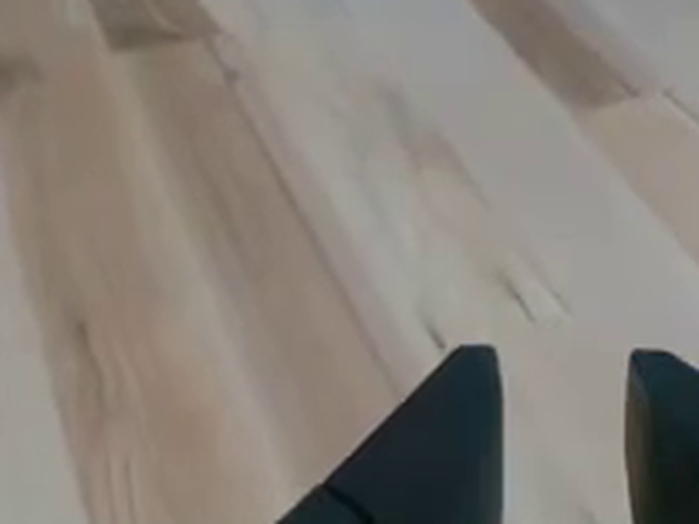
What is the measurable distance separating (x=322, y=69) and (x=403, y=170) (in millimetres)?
61

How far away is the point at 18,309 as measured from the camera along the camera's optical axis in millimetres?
300

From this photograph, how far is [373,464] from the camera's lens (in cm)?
8.0

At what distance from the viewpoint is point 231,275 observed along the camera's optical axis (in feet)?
1.013

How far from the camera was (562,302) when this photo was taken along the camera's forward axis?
0.299 meters

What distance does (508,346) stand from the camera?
28.8 cm

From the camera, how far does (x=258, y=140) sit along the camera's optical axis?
0.352 metres

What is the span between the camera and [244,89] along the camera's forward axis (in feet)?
1.220

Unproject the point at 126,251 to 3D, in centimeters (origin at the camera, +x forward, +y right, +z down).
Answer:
(31.6, -6.0, -0.3)

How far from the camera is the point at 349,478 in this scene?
0.079m

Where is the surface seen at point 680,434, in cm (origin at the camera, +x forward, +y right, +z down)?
(8.5, 2.6, 1.3)

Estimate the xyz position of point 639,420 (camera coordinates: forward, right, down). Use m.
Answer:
(0.097, 0.026, 0.014)

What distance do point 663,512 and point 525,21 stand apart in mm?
333

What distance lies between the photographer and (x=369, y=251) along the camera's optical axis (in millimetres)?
315

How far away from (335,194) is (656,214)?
0.096 m

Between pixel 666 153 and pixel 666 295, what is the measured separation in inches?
2.55

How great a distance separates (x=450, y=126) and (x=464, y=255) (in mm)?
60
